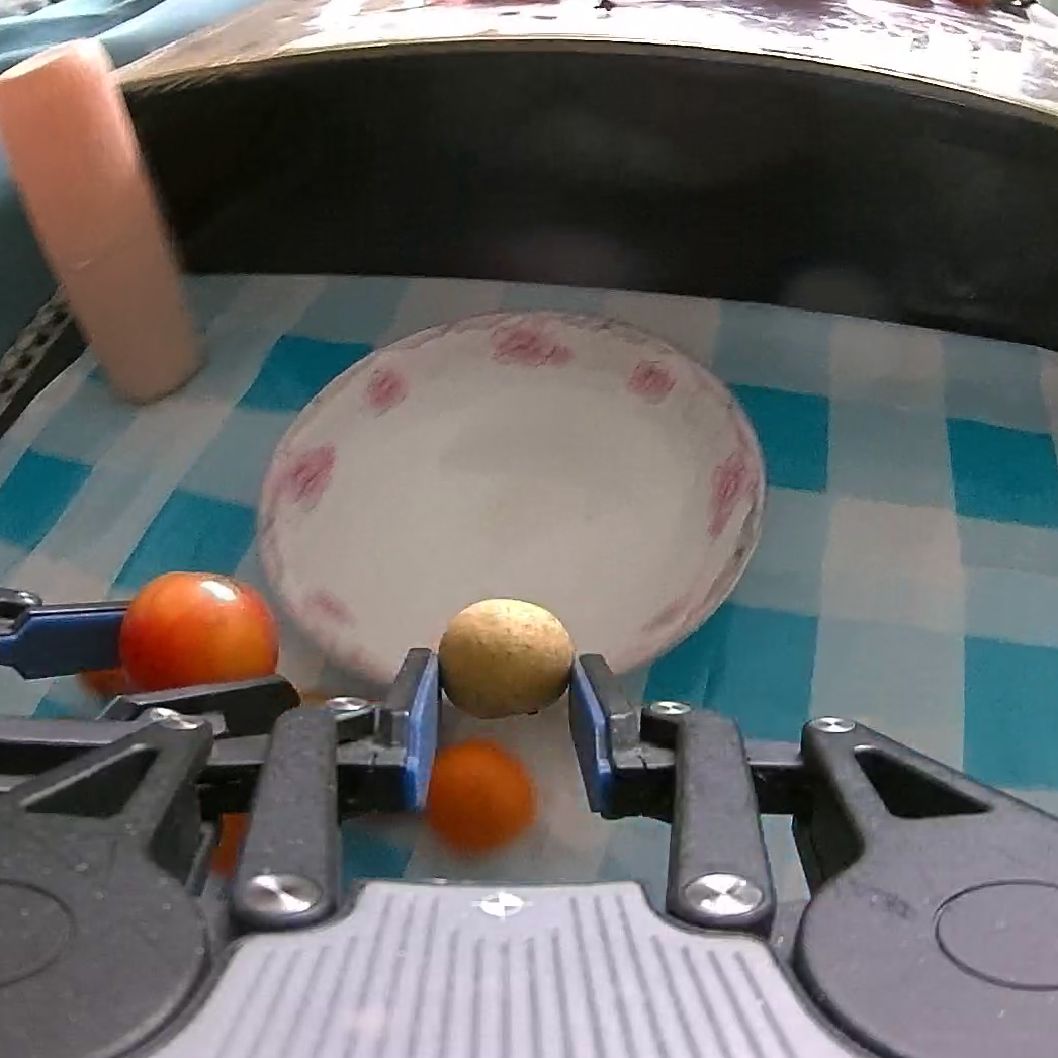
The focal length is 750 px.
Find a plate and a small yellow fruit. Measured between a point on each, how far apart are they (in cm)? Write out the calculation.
Plate: at (559, 462), depth ≈ 30.1 cm
Small yellow fruit: at (504, 649), depth ≈ 13.8 cm
Offset across the image ≈ 4.8 cm
Depth offset = 30.1 - 13.8 = 16.3 cm
Distance = √(offset across the image² + depth offset²) = √(4.8² + 16.3²) = 17.0 cm
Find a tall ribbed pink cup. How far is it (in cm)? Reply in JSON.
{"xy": [60, 115], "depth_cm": 25.1}
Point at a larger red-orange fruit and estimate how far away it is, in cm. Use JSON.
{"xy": [189, 626], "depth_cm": 17.4}
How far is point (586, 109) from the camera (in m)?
0.297
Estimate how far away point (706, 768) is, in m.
0.082
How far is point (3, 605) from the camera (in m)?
0.161
